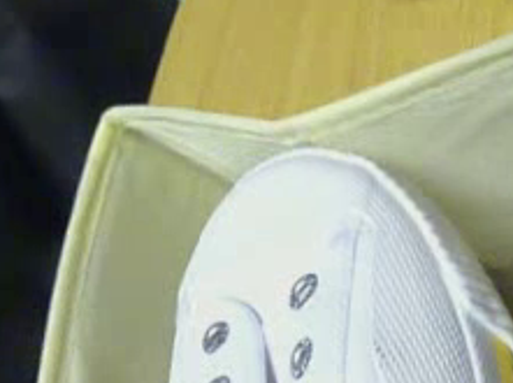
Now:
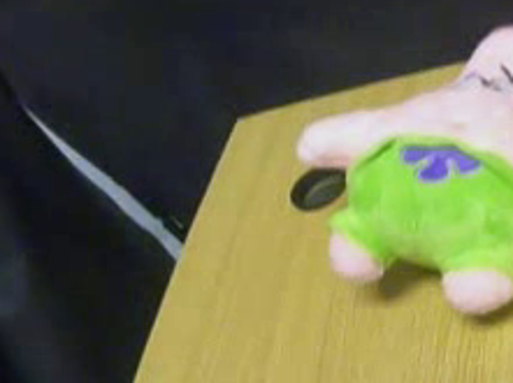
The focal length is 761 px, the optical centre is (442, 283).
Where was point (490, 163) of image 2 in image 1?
out of view
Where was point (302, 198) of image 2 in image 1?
out of view
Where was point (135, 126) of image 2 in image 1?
out of view
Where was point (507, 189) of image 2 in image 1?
out of view
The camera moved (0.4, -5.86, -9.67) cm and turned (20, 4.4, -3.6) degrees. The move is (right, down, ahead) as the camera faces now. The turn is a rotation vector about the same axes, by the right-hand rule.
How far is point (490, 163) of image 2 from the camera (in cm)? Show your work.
In image 1: out of view, so can't triangulate
Estimated depth ≈ 50.1 cm
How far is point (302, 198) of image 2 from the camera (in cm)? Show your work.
In image 1: out of view, so can't triangulate
Estimated depth ≈ 74.7 cm
